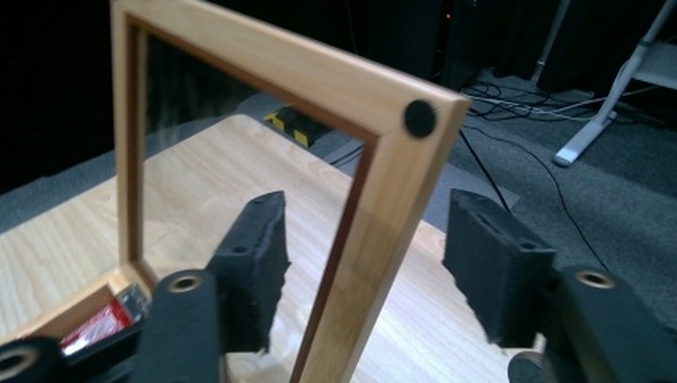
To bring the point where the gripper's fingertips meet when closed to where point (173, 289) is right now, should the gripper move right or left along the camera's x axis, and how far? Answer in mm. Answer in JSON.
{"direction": "left", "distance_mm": 40}

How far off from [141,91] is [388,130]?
7.53 inches

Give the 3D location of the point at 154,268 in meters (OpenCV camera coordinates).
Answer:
(-0.149, 0.063, 0.280)

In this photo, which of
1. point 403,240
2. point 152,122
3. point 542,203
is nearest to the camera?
point 403,240

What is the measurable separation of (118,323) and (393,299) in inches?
9.67

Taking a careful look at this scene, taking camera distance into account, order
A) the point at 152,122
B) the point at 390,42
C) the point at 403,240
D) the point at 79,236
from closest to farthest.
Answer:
the point at 403,240 → the point at 152,122 → the point at 79,236 → the point at 390,42

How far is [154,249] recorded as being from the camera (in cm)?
27.0

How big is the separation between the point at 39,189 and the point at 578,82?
2.483 meters

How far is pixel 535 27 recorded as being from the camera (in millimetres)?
1718

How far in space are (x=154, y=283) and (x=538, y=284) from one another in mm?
280

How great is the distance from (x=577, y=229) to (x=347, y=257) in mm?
1356

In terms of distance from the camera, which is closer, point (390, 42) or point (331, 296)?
point (331, 296)

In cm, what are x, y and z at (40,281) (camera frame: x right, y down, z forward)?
(-32.5, 9.9, 37.7)

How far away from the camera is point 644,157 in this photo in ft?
4.726

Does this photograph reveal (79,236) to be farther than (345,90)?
Yes

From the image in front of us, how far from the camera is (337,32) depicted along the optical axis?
1.404 m

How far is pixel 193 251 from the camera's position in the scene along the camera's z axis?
22.9 centimetres

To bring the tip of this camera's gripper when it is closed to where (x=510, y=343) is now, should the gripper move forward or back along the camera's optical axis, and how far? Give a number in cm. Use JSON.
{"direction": "back", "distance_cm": 3.6}

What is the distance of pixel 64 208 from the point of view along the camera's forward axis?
1.491ft

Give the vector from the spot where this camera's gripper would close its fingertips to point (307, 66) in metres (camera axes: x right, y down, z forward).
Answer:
(-0.020, -0.051, 0.010)

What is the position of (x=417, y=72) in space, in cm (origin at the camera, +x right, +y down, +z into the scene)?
(34.8, -52.0, 151.6)

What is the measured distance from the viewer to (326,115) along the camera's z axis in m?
0.121

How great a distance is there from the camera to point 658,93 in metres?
1.548

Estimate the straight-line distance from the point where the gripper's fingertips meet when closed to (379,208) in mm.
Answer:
5

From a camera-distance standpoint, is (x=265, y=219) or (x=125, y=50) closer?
(x=265, y=219)

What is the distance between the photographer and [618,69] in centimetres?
159.2

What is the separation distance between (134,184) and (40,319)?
0.443 feet
